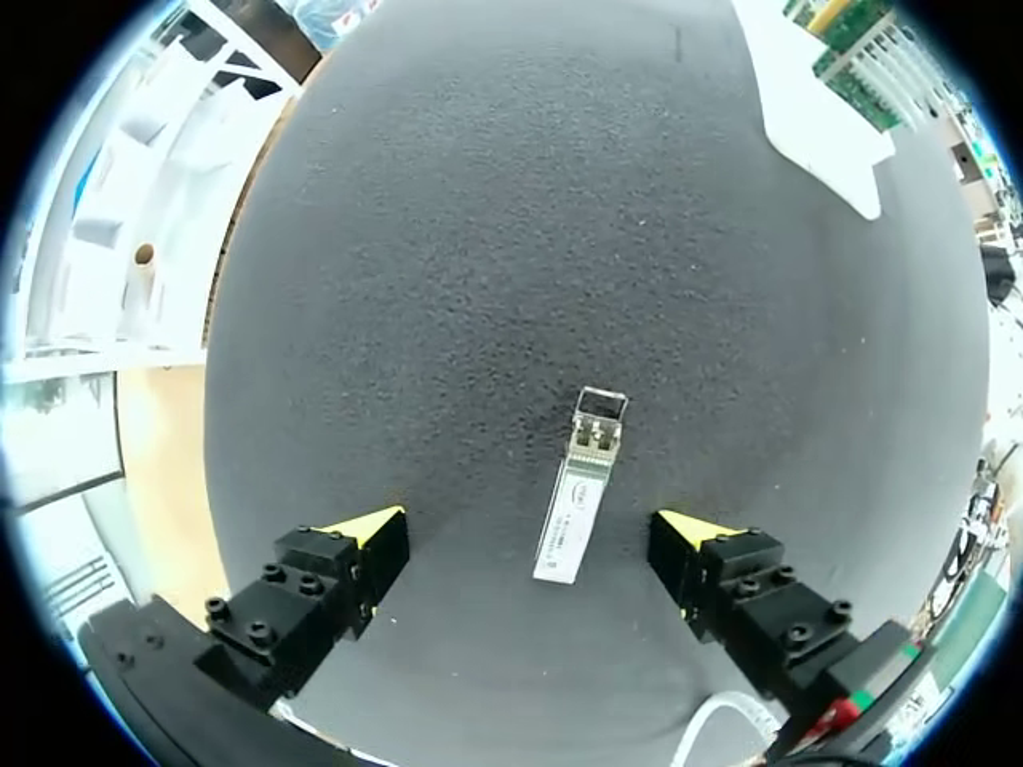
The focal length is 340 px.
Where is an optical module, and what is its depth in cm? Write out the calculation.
Position in the image: (581, 484)
Opposite edges: (556, 480), (603, 493)
Size in pixels = √((603 − 556)² + (493 − 480)²) = 49 px
Real size ≈ 1.5 cm
Distance from the camera = focal length × real size ÷ size in pixels = 340 × 1.5 ÷ 49 = 10.4 cm
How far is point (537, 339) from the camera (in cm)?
10.2
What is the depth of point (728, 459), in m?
0.102
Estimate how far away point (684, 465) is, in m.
0.103
